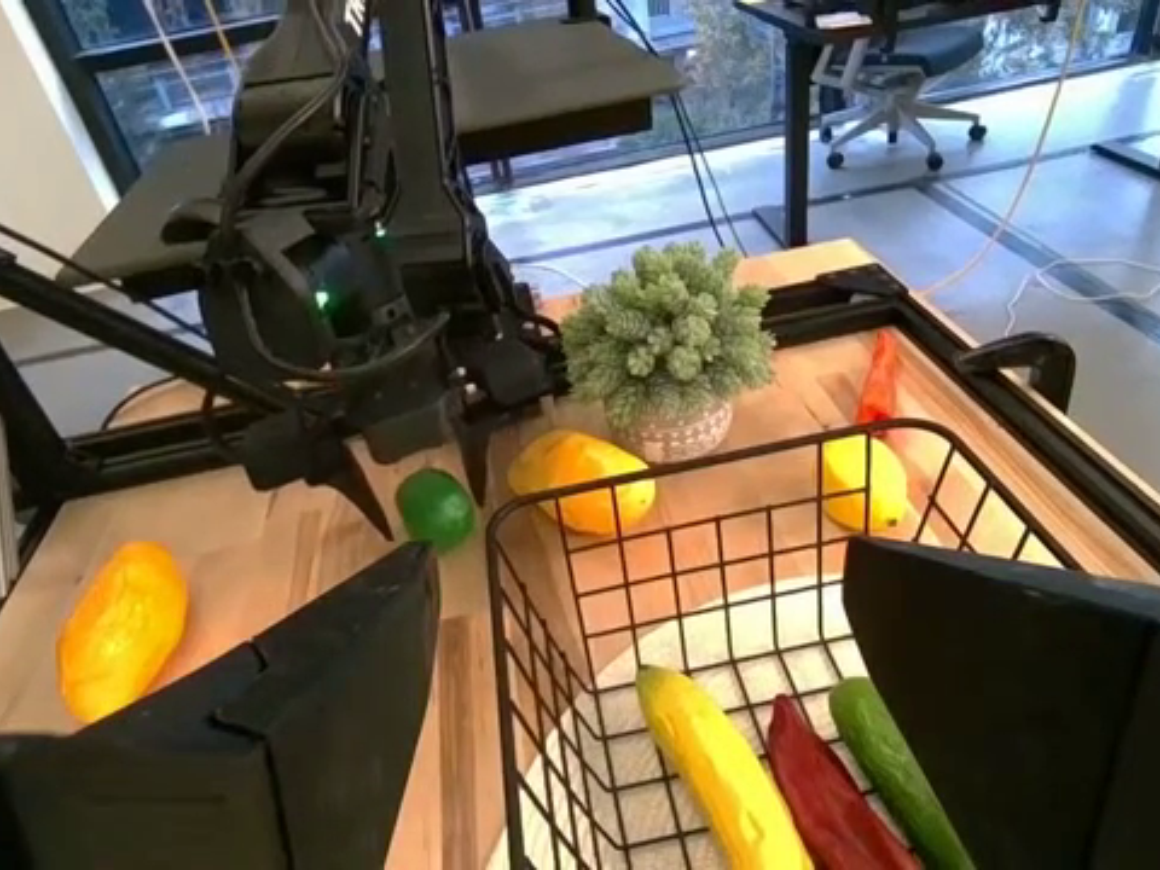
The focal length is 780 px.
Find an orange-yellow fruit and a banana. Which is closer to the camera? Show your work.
Orange-yellow fruit: pixel (119, 636), depth ≈ 44.7 cm
Banana: pixel (699, 740), depth ≈ 34.9 cm
Comparison: 34.9 < 44.7
Closer to the camera: banana
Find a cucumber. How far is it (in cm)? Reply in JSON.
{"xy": [866, 728], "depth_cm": 35.4}
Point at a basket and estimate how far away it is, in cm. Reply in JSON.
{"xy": [699, 593], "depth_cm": 46.3}
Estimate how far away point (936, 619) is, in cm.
8.3
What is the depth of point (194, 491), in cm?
63.2
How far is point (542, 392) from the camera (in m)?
0.655
